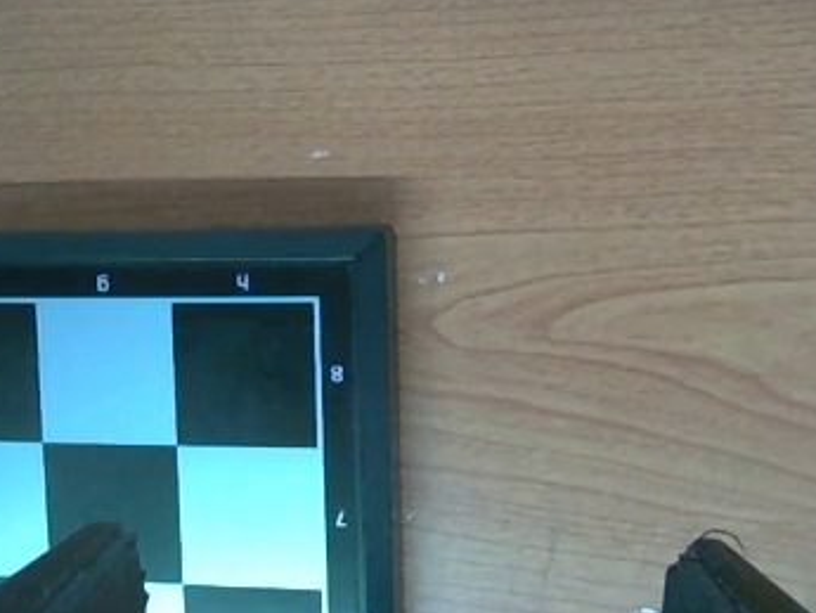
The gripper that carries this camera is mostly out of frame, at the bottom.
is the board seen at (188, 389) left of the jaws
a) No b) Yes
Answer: b
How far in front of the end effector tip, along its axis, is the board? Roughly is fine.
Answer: 4 inches
